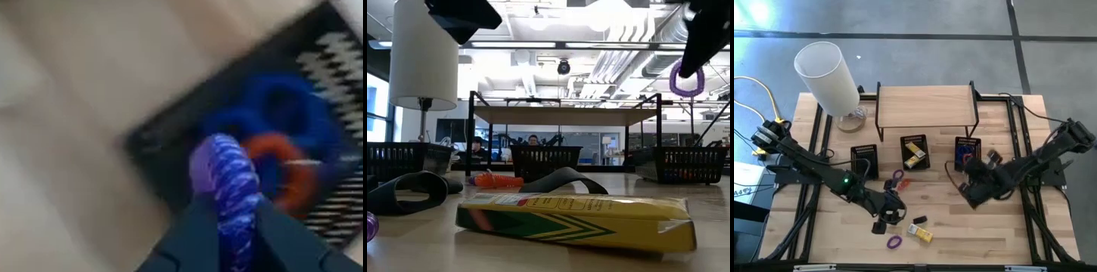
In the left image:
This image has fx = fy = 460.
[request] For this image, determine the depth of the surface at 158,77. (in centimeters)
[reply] 28.5 centimeters
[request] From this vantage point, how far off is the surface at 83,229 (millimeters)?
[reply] 252 millimeters
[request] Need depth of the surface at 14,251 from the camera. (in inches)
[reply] 9.5 inches
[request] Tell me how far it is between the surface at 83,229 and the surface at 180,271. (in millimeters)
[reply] 195 millimeters
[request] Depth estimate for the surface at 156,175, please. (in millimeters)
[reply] 246 millimeters
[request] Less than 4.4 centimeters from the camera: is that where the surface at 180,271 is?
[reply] no
